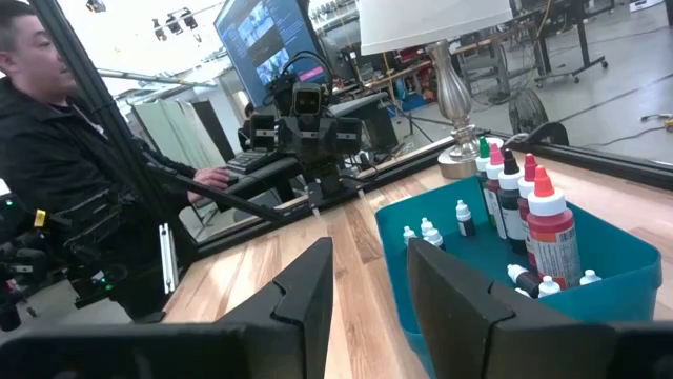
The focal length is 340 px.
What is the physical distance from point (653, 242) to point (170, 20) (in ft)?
16.68

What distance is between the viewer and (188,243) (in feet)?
2.53

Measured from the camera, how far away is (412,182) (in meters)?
0.72

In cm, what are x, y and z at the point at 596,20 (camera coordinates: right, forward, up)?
(296.3, 385.8, 196.0)

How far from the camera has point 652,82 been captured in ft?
10.13

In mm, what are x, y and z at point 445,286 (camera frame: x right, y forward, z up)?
(24, 76, -21)

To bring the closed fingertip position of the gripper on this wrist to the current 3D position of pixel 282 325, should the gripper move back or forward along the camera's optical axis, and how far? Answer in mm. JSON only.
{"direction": "back", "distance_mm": 55}

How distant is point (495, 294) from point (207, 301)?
23.00 inches

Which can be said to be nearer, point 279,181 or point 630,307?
point 630,307

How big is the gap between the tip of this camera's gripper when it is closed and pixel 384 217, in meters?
0.36

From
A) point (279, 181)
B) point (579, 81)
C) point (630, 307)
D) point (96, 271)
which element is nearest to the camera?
point (630, 307)

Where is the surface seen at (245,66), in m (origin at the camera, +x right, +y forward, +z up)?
(-0.390, 1.437, 0.529)

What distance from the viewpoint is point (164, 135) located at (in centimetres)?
441.0

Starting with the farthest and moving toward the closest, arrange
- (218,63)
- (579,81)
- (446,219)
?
(218,63) > (579,81) > (446,219)

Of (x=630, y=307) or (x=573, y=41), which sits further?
(x=573, y=41)

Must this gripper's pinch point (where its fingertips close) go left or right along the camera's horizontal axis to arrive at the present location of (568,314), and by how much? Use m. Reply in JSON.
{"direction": "right", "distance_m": 0.146}

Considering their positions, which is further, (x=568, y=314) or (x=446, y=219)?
(x=446, y=219)

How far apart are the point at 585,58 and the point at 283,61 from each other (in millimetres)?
4335

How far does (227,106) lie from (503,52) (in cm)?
362.2

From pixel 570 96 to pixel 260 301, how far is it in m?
4.34

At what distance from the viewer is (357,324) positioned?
38.1 centimetres

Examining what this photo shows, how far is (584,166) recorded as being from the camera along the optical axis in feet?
1.66

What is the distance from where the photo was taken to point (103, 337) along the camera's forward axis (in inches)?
1.39

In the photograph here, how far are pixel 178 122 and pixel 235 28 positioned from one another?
11.724ft

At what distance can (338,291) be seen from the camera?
0.46 metres

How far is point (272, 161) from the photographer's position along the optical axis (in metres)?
1.22

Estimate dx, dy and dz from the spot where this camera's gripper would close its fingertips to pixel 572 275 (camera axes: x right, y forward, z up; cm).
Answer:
(19.8, 19.1, -5.5)
